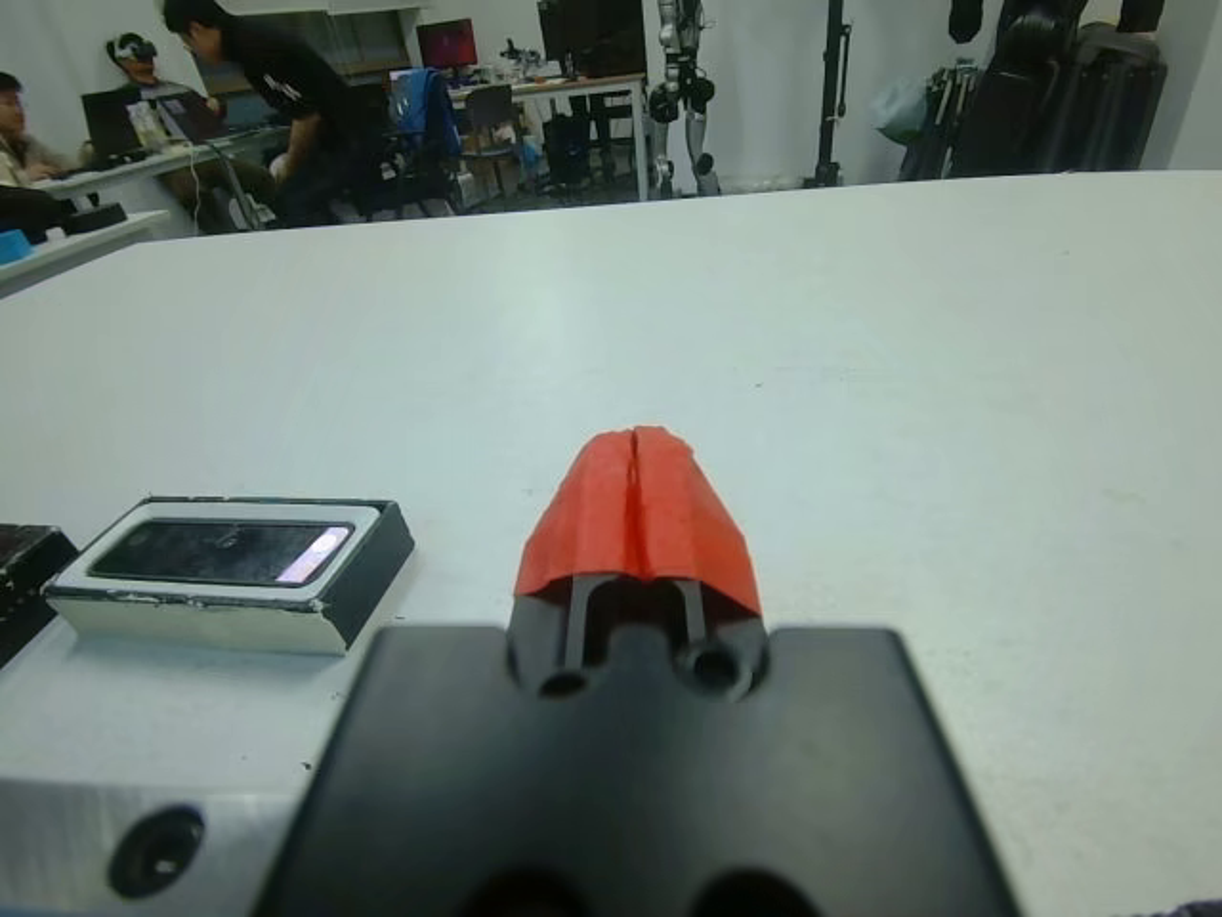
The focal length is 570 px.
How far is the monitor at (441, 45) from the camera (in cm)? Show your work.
Physical span ~ 32.1 cm
Edge pixels: (421, 49), (474, 41)
Span in pixels = sqrt((474 - 421)**2 + (49 - 41)**2) = 54 px
Depth = focal length * physical span / span in pixels = 570 * 32.1 / 54 = 338.8 cm
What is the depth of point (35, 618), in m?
0.188
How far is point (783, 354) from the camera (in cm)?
31.8
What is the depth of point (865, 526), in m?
0.194
